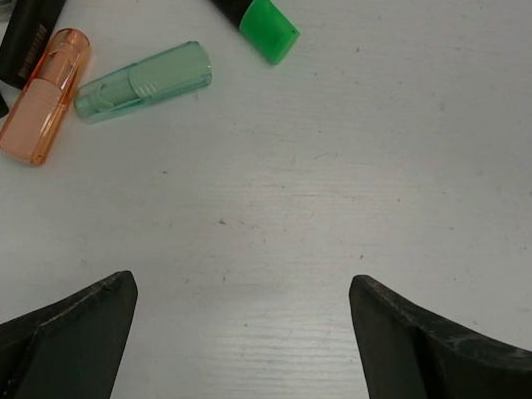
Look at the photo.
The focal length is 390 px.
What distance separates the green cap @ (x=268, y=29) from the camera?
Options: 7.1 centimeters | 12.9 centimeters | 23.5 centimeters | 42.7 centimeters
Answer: 23.5 centimeters
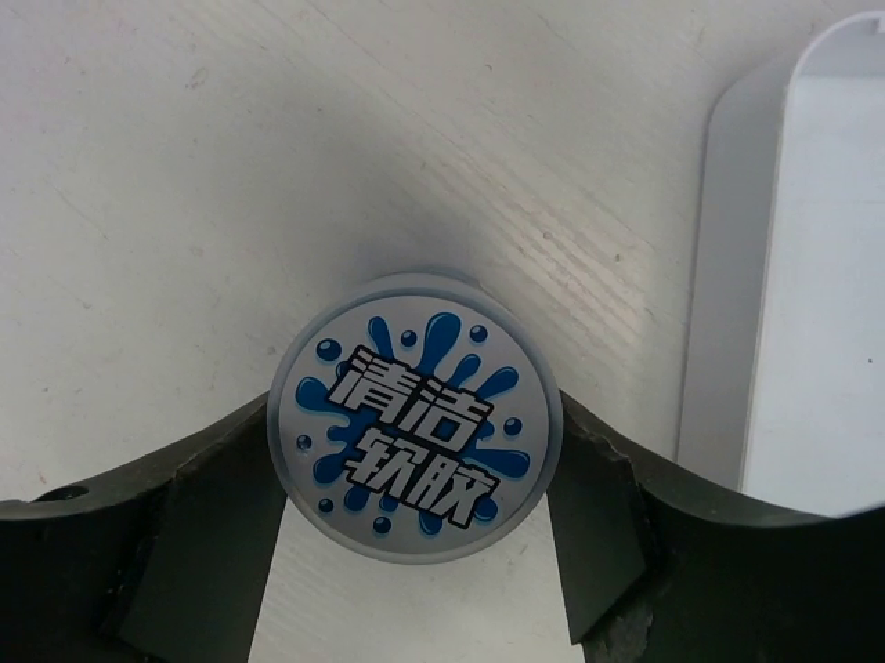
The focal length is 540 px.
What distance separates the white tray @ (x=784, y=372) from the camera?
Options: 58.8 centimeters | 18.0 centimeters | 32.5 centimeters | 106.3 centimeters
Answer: 18.0 centimeters
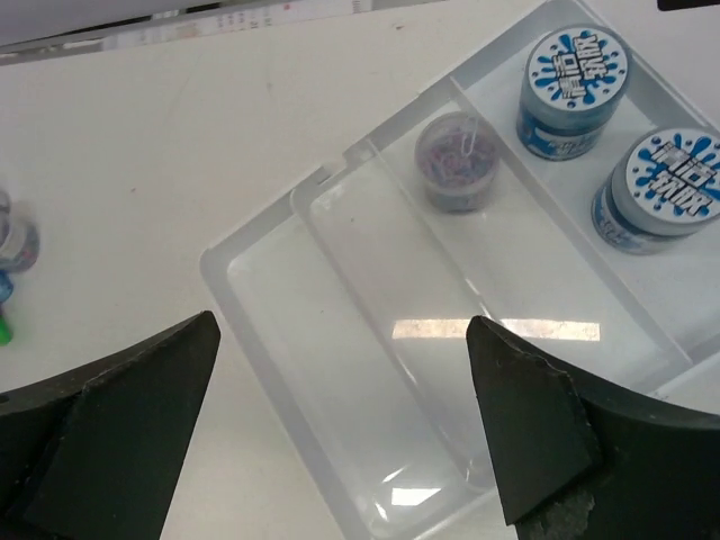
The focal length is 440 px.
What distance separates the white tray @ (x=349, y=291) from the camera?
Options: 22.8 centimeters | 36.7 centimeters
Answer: 36.7 centimeters
